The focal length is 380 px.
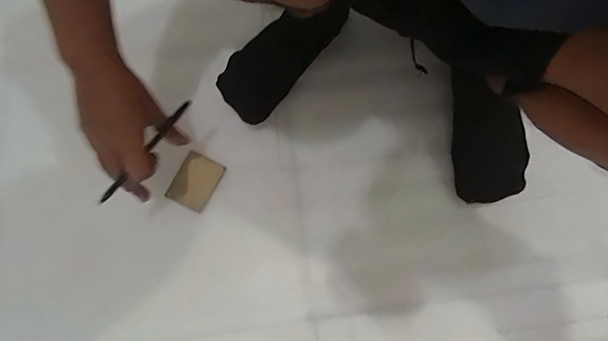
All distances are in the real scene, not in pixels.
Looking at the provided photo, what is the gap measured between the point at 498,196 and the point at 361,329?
10.14 inches

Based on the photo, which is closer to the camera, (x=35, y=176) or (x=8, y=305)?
(x=8, y=305)

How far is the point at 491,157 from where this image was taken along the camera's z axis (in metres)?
0.537

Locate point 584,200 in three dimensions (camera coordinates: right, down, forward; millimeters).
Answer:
(382, 41, 520)

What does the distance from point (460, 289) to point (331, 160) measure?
0.788ft

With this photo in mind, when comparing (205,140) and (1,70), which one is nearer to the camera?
(205,140)

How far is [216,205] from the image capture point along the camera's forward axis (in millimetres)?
509

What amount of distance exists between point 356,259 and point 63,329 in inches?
15.39

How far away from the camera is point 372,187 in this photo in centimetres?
53.3

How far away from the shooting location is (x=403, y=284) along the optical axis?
0.505 meters

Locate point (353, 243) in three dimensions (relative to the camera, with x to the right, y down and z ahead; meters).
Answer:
(0.067, 0.099, 0.515)

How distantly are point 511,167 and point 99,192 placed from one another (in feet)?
1.949

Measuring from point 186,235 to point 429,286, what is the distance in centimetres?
33.1

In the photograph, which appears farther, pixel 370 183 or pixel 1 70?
pixel 1 70

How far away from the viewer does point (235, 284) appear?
495 millimetres

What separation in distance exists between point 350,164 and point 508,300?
270 mm

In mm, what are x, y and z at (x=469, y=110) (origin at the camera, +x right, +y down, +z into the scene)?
(235, -85, 545)

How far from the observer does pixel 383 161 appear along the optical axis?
0.537 m

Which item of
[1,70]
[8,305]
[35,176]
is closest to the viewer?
[8,305]

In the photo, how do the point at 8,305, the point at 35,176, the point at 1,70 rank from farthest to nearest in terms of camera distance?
the point at 1,70 > the point at 35,176 > the point at 8,305

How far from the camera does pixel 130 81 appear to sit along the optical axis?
417 mm

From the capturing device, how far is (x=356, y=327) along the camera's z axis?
488mm

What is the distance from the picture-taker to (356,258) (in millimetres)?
511
